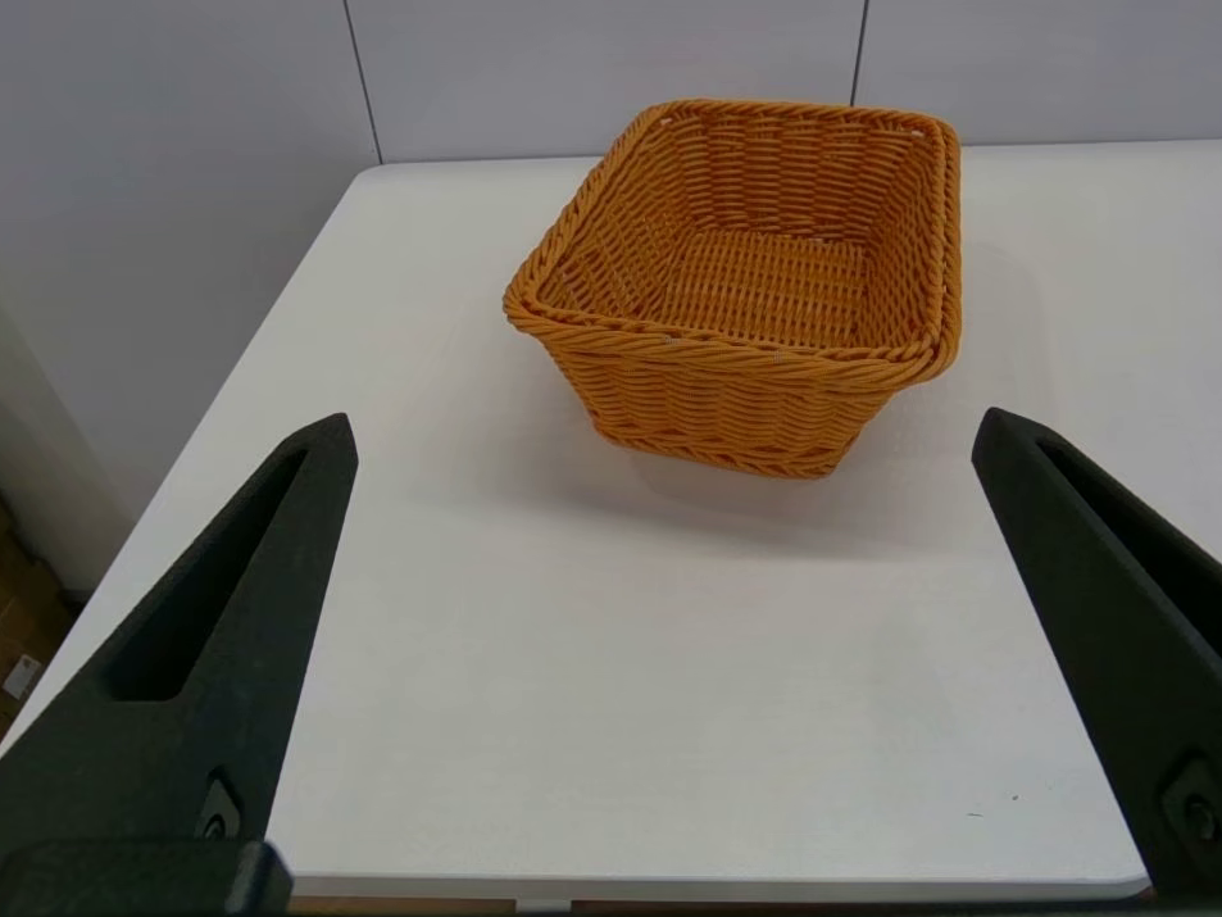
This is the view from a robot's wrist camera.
Operator: how wide the brown basket at 732,293 is (inches)?
Robot: 7.6
Operator: Let me know the depth of the brown basket at 732,293. (Unit: inches)
Robot: 20.4
